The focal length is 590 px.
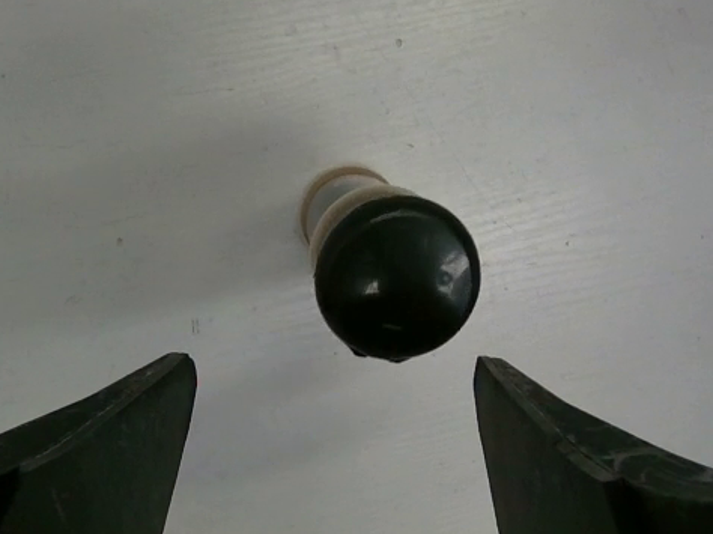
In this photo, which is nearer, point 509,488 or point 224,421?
point 509,488

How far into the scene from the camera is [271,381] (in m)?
0.256

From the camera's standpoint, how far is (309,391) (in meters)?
0.260

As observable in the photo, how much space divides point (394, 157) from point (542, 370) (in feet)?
0.398

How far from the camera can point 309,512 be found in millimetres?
275

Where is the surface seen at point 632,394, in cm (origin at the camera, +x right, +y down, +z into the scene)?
(13.4, 6.2, 28.3)

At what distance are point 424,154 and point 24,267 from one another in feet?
0.541

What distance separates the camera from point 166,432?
0.418 ft

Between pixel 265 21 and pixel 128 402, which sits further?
pixel 265 21

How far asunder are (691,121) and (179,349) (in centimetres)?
23.7

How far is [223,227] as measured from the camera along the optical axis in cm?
23.8

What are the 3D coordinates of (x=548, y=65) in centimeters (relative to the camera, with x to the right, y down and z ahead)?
(7.6, -8.0, 24.0)

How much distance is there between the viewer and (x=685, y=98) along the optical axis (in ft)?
0.822

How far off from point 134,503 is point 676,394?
0.268 m

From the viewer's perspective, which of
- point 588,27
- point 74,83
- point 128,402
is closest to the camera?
point 128,402

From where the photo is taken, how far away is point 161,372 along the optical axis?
12.8cm

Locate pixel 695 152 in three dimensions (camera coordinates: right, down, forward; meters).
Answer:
(0.147, -0.049, 0.257)

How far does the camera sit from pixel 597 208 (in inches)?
10.14

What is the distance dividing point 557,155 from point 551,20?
0.052 metres

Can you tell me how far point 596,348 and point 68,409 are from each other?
0.779 feet

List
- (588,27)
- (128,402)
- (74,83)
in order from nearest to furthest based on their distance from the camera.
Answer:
(128,402) → (74,83) → (588,27)

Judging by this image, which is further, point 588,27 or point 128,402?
point 588,27

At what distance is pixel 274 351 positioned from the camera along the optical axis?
9.96 inches
